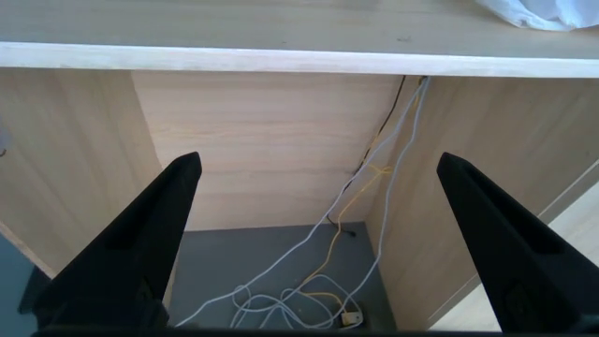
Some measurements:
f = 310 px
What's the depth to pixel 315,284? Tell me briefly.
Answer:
The distance between the lens and pixel 315,284 is 115.8 cm.
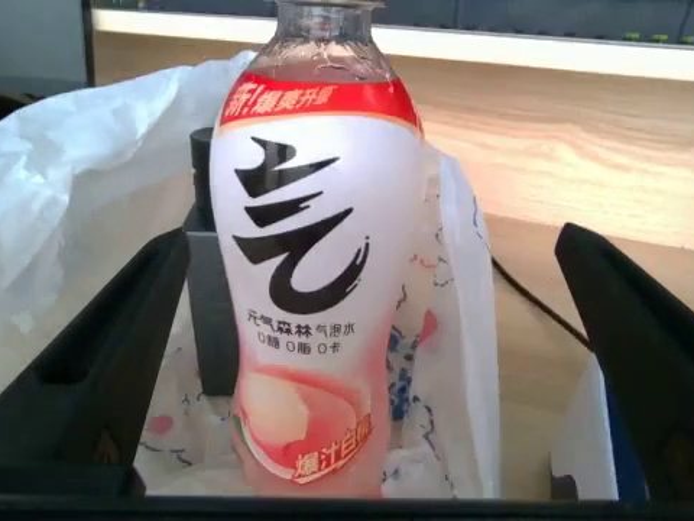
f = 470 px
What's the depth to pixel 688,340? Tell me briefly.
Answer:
The distance between the lens and pixel 688,340 is 8.4 cm.
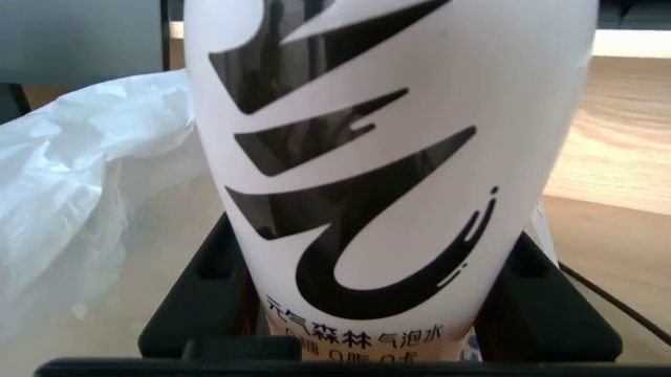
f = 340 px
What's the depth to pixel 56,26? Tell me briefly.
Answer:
The distance between the lens and pixel 56,26 is 39.4 cm.
